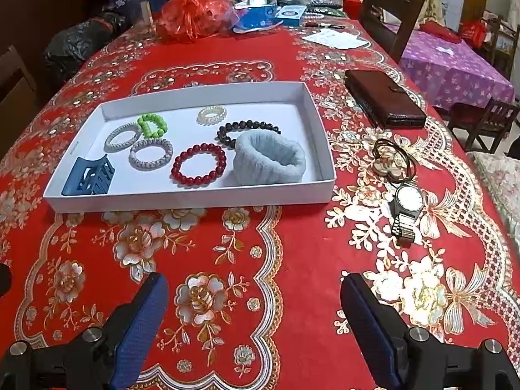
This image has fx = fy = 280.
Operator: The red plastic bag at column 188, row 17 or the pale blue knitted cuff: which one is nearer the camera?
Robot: pale blue knitted cuff
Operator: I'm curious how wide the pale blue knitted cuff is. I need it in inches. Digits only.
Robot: 2.8
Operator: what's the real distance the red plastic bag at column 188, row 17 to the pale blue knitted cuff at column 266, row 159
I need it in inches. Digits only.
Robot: 24.6
